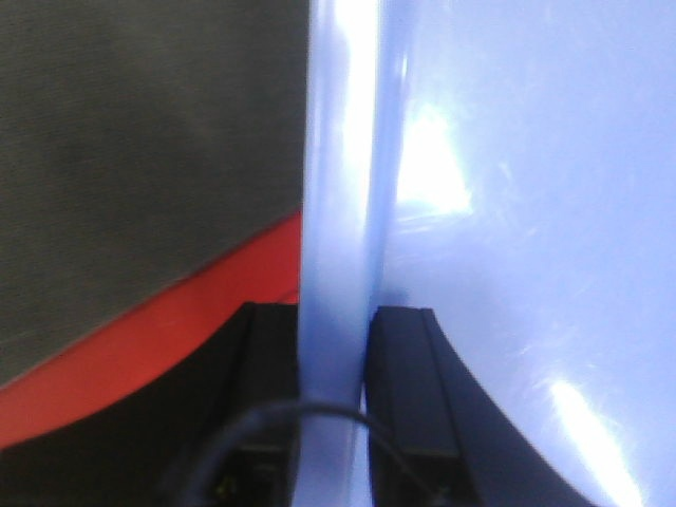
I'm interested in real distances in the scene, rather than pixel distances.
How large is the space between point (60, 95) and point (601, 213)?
0.239 metres

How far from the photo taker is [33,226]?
0.815 feet

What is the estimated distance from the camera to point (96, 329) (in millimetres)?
257

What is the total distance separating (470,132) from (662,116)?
5.0 centimetres

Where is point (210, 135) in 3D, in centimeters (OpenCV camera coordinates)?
(-5.9, -4.9, 27.1)

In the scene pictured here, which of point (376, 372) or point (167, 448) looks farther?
point (376, 372)

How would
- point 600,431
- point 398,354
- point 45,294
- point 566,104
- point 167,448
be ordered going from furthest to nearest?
point 45,294, point 600,431, point 566,104, point 398,354, point 167,448

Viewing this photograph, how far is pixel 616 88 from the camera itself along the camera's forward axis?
0.418 feet

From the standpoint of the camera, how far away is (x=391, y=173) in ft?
0.421

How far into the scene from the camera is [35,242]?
0.815 ft

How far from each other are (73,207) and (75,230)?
0.037 ft

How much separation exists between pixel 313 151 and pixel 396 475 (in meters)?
0.056

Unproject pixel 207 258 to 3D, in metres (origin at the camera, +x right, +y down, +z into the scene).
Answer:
(-0.061, 0.015, 0.269)

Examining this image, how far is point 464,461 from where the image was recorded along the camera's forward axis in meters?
0.066

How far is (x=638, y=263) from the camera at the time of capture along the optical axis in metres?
0.142

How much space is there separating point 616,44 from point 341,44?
7.5 cm

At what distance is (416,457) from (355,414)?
37mm

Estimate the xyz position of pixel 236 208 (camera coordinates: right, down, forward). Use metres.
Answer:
(-0.046, -0.011, 0.272)

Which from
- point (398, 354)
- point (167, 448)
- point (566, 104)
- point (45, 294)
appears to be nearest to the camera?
point (167, 448)

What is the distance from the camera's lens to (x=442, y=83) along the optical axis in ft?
0.404

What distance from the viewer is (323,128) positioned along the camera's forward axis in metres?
0.096

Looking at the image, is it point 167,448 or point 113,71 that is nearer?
point 167,448

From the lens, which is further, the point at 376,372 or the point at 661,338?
the point at 661,338
